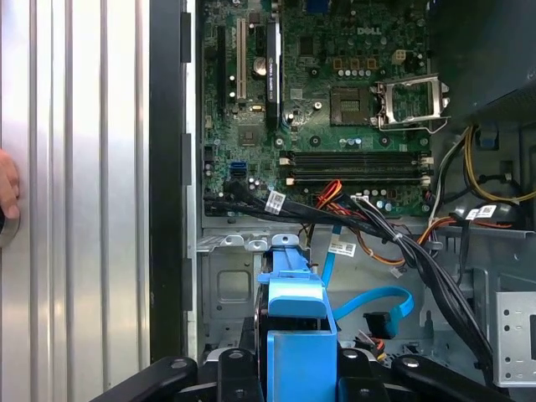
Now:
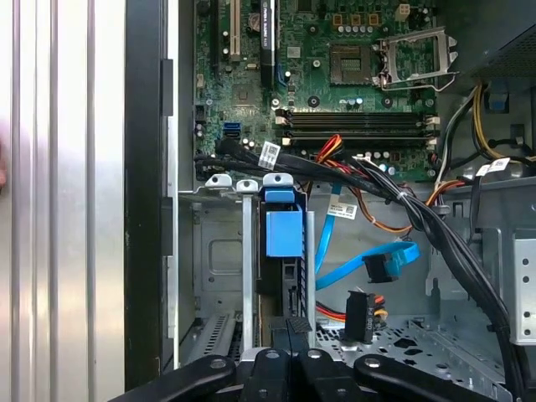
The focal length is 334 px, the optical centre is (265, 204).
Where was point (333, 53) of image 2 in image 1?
[334, 94]
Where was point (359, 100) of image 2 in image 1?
[358, 140]
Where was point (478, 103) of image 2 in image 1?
[469, 144]
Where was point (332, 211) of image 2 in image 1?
[332, 249]
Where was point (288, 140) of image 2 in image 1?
[292, 180]
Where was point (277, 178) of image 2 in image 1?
[285, 239]
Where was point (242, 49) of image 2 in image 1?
[247, 92]
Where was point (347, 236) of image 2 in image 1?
[347, 266]
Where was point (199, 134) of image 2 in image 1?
[208, 173]
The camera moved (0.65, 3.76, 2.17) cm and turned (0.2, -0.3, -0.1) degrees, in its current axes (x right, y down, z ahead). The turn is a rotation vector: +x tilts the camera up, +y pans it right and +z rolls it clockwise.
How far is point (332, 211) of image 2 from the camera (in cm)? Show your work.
Match in image 1: (332, 249)
Lens distortion: small
Corrected for the turn = (332, 249) rotated by (-0.2, 0.3, 0.1) degrees = (334, 250)
Parallax in y = 250 - 211 = 39 px
Pixels from centre = 250 - 204 = 46 px
Depth = (focal length * move down - pixels from centre * move ahead) / parallax = (334 * 3.76 - 46 * 2.17) / 39 = (1255.84 - 99.82) / 39 = 1156.02 / 39 = 29.6 cm
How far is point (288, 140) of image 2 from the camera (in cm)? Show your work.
Match in image 1: (292, 180)
Lens distortion: small
Corrected for the turn = (292, 180) rotated by (-0.2, 0.3, 0.1) degrees = (294, 181)
Parallax in y = 181 - 140 = 41 px
Pixels from centre = 181 - 204 = -23 px
Depth = (focal length * move down - pixels from centre * move ahead) / parallax = (334 * 3.76 - (-23) * 2.17) / 41 = (1255.84 - (-49.91)) / 41 = 1305.75 / 41 = 31.8 cm
